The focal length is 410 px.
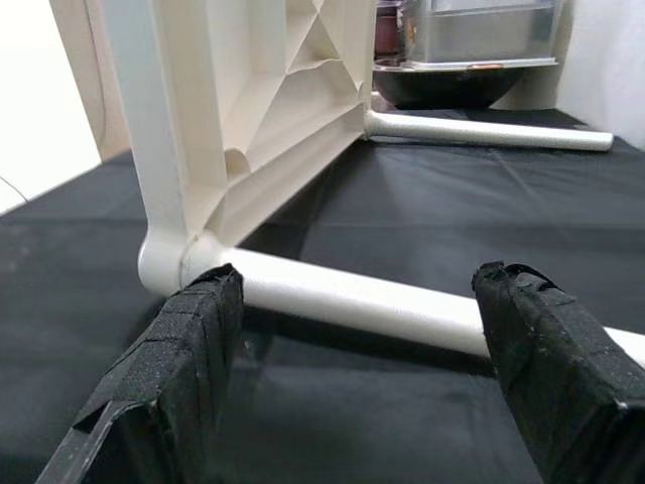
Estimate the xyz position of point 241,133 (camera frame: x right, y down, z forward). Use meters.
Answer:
(-0.061, -0.079, 0.307)

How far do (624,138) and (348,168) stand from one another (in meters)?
0.49

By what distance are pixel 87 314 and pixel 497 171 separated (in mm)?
500

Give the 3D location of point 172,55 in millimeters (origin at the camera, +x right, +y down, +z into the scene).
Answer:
(-85, -104, 229)

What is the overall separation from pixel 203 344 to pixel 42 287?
353 mm

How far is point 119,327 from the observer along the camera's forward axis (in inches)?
11.35

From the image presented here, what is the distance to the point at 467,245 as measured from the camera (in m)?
0.37

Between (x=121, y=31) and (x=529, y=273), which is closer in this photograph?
(x=529, y=273)

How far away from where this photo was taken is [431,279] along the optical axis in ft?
1.06

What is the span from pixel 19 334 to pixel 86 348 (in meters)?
0.07

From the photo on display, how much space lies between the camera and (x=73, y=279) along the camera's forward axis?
35.6 cm

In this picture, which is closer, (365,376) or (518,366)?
(518,366)

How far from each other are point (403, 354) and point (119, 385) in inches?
8.10

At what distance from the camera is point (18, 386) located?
24.7 centimetres

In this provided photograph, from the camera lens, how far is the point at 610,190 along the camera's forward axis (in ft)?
1.56

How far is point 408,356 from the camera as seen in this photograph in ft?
0.80

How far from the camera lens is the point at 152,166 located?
0.790 feet

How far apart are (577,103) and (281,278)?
2.694 feet

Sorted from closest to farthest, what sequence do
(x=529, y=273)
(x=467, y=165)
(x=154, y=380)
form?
(x=154, y=380) < (x=529, y=273) < (x=467, y=165)

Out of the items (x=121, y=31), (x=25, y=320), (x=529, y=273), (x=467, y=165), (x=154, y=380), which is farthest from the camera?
(x=467, y=165)

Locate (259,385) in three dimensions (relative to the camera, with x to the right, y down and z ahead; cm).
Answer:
(-3.6, 8.5, 23.2)

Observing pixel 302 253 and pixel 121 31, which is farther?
pixel 302 253

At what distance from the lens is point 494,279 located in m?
0.09
